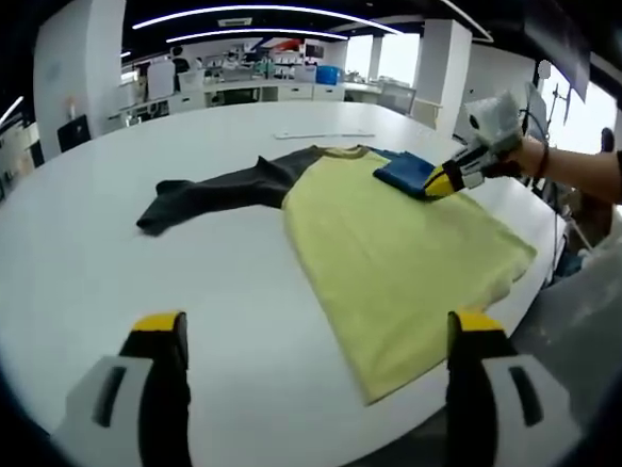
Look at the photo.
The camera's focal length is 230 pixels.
Ranking the surface at (221,134) and the surface at (223,94) by depth, the farther comes out as the surface at (223,94).
Straight-line distance, the surface at (227,79) to the surface at (151,334): 386.1 centimeters.
distance from the surface at (221,134) to the surface at (465,235) is roughly 60.9 centimeters
Relative to the camera, the surface at (341,254) sits at a depth of 24.1 centimeters.
The estimated depth of the surface at (465,235) from the camera is 27.8 centimeters.
The range from the camera to the surface at (227,79) is 276.3 centimeters.
